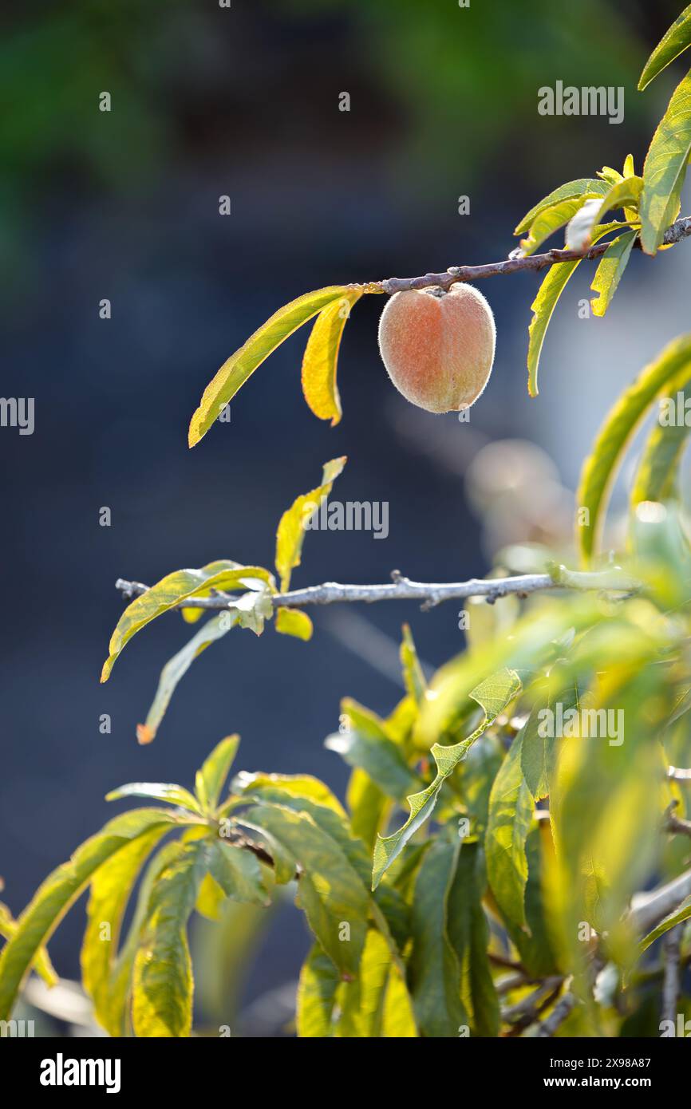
Looking at this photo, what's the depth of pixel <438, 360>?
A: 74.1 cm
B: 8.7 cm
C: 36.3 cm
D: 17.8 cm
Answer: A
Looking at this photo, what's the depth of the green leaf @ <445, 765>?
A: 70.2 cm
B: 128.8 cm
C: 38.2 cm
Answer: A
Looking at this photo, what's the depth of the thin twig @ <417, 589>?
A: 37.9 cm
B: 78.3 cm
Answer: B
